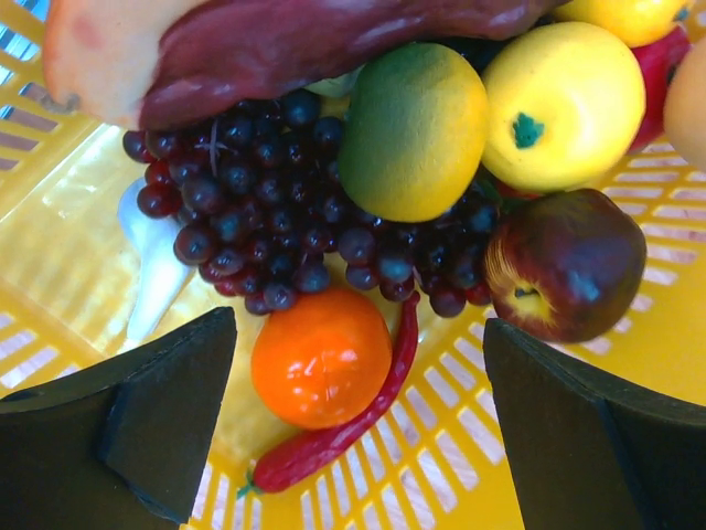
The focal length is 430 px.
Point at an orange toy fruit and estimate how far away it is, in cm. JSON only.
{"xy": [322, 352], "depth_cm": 23.1}
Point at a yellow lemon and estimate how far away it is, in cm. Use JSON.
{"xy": [565, 87], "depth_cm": 18.2}
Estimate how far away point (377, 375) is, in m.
0.249
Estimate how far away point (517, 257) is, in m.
0.197
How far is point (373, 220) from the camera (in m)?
0.229
